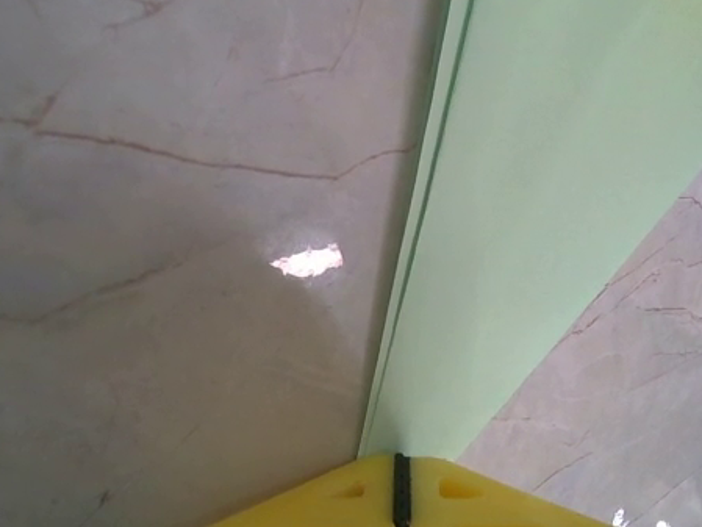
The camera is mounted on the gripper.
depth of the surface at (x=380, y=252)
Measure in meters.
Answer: 0.078 m
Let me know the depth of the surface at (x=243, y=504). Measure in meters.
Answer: 0.080 m
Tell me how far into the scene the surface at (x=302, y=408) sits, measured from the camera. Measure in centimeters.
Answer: 8.0 cm
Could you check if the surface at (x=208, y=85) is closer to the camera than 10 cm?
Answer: yep
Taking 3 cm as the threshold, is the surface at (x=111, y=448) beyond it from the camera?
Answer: yep
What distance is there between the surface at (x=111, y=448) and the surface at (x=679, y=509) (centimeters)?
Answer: 17.6 cm
